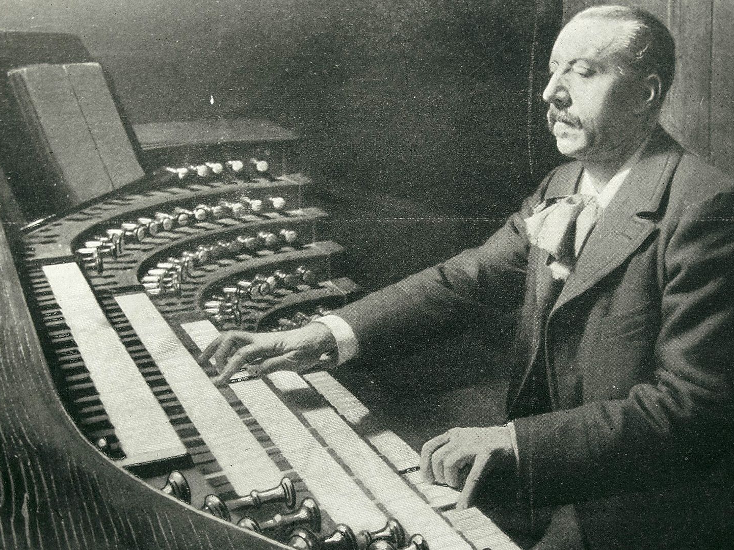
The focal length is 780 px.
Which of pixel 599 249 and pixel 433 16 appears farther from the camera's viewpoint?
pixel 433 16

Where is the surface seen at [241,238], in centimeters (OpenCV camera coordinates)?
(-37, -11, 233)

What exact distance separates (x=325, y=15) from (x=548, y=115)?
674mm

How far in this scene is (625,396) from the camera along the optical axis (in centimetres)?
149

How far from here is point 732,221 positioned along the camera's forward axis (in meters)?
1.41

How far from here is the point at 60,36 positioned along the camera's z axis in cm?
221

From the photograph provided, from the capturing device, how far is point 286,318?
6.92 ft

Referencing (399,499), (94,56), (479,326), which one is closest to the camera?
(399,499)

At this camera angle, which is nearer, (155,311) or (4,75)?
(155,311)

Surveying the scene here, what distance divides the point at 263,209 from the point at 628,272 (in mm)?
1328

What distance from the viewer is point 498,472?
156 cm

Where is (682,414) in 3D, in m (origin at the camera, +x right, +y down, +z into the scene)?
(0.58, 0.26, 1.45)

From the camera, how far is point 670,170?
1.44 meters

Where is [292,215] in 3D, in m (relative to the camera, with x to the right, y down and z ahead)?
(-0.22, -0.17, 2.31)

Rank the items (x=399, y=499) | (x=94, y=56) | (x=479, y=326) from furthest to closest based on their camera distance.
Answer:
(x=94, y=56)
(x=479, y=326)
(x=399, y=499)

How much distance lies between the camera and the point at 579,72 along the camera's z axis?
147 centimetres

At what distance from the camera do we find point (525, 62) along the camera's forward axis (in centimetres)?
174

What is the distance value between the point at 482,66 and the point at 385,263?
0.52 m

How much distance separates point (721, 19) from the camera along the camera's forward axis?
149 cm

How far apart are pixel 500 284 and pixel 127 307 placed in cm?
92

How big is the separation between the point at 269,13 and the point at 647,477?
1443 millimetres

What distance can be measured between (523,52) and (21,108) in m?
1.52

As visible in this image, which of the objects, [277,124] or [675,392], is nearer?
[675,392]
